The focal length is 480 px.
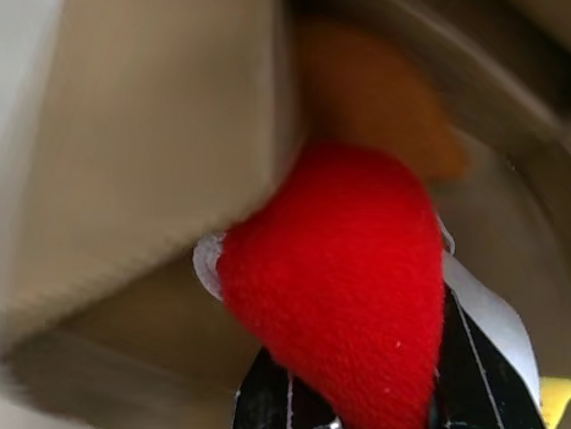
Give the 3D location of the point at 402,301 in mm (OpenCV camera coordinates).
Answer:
(15, 11, 59)

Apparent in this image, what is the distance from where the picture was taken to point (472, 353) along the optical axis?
0.064m

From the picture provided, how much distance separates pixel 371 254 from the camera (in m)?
0.060

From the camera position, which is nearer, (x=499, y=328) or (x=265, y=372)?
(x=265, y=372)

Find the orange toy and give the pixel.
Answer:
(374, 94)

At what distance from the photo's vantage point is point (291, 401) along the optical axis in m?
0.060

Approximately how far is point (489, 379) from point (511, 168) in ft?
0.276

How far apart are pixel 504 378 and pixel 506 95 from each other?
7.3 centimetres

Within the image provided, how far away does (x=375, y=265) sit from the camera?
0.060 meters

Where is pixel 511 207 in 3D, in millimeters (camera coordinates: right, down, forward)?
(61, -2, 127)

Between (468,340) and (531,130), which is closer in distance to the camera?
(468,340)

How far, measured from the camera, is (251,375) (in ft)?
0.211

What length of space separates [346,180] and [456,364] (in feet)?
0.096

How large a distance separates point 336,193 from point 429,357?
25 millimetres

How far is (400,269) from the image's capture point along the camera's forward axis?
60 mm

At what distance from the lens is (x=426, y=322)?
2.36 inches

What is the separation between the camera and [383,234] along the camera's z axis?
62 mm
